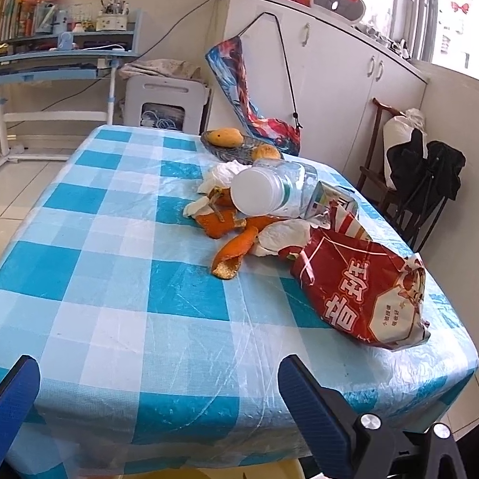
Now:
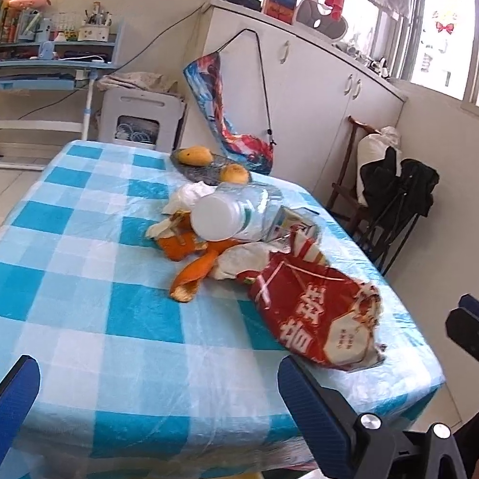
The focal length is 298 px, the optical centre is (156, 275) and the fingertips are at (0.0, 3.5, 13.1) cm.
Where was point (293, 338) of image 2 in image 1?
[338, 315]
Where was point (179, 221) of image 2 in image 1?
[217, 197]
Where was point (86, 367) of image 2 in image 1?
[127, 346]
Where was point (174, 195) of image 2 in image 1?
[208, 174]
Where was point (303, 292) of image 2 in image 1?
[346, 268]
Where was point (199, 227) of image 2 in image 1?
[239, 202]
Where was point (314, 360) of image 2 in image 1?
[360, 338]
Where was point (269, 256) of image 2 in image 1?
[310, 231]
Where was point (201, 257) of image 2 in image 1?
[240, 234]
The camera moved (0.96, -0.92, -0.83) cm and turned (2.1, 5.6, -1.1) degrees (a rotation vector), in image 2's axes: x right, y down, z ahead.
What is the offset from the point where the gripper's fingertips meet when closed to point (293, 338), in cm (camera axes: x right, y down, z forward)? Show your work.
Same point in image 1: (338, 315)
Lens distortion: noticeable, but triangulation still works here
With the camera's turn undone = (338, 315) rotated by (-2.1, -5.6, 1.1) degrees = (300, 327)
Parallax in y = 327 - 338 = -11 px
Pixels from centre = 327 - 275 = 52 px
Depth = (focal length * move down - pixels from centre * move ahead) / parallax = (298 * (-0.92) - 52 * (-0.83)) / (-11) = (-274.16 - (-43.16)) / (-11) = -231 / (-11) = 21.0 cm
Right of the camera: about 10.7 cm
Down from the camera: about 4.9 cm
From the fingertips = (right, down, depth) - fingertips = (10.7, 4.9, 21.0) - (0.0, 3.5, 13.1) = (10.7, 1.4, 7.9) cm
Between the fingers? no
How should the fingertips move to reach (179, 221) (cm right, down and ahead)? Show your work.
Same point in image 1: (217, 197)
Lens distortion: too large to triangulate
Depth by eye: about 27.4 cm
Right of the camera = (x - centre x) * depth / focal length = (179 - 156) * 27.4 / 298 = 2.1 cm
Down from the camera = (y - centre y) * depth / focal length = (221 - 275) * 27.4 / 298 = -5.0 cm
From the fingertips = (right, down, depth) - fingertips = (2.1, -5.0, 27.4) - (0.0, 3.5, 13.1) = (2.1, -8.5, 14.3) cm
Between the fingers? no
